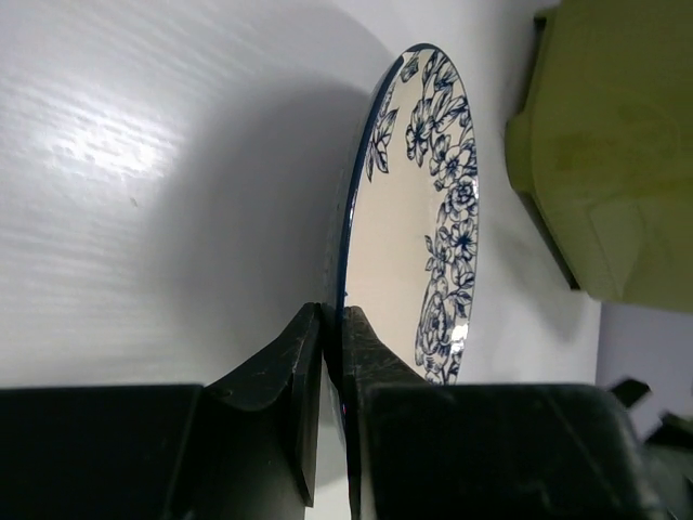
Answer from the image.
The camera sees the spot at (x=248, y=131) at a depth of 180 millimeters.
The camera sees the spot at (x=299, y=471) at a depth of 73 millimeters.
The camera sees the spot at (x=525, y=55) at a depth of 419 millimeters.
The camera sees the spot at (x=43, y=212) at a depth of 127 millimeters.
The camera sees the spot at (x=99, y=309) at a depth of 138 millimeters.
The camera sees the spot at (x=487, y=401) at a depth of 33 millimeters.
